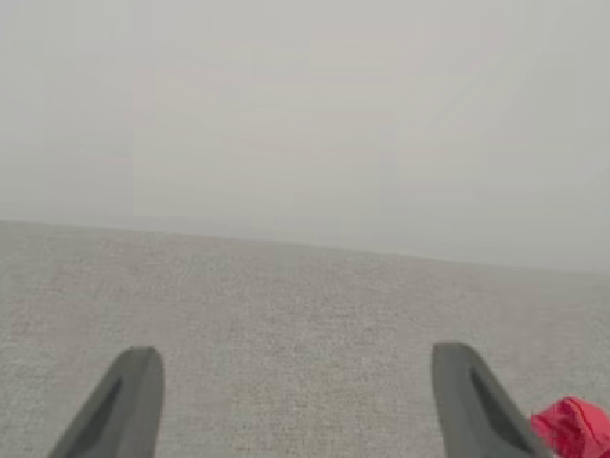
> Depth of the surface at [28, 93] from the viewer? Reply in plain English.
Looks like 61.6cm.
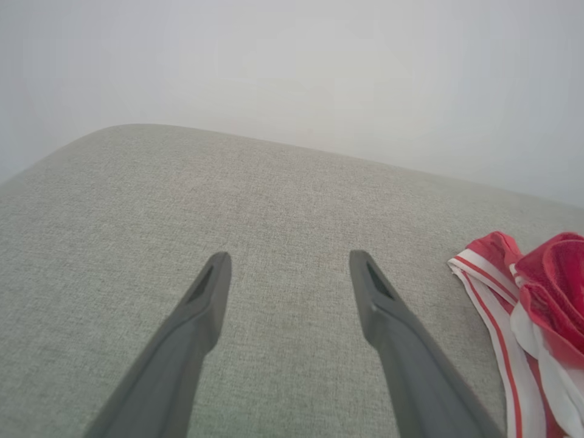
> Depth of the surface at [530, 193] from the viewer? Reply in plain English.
Looks like 64.4cm.
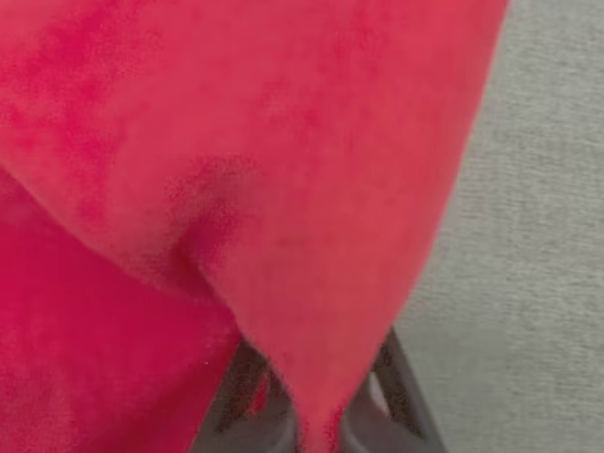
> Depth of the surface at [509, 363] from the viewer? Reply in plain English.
Looks like 21.8cm.
